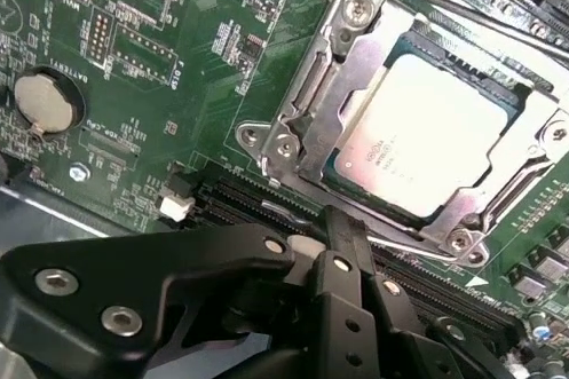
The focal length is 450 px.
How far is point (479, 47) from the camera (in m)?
0.127
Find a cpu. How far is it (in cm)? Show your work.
Position in the image: (423, 123)
Opposite edges: (383, 200), (459, 79)
Size in the image = sqrt((459 - 383)**2 + (200 - 79)**2) = 143 px
Actual size ~ 4.4 cm
Distance = focal length * actual size / size in the image = 450 * 4.4 / 143 = 13.8 cm
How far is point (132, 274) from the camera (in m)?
0.081
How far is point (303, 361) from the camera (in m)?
0.086
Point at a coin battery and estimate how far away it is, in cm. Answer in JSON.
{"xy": [42, 100], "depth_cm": 15.1}
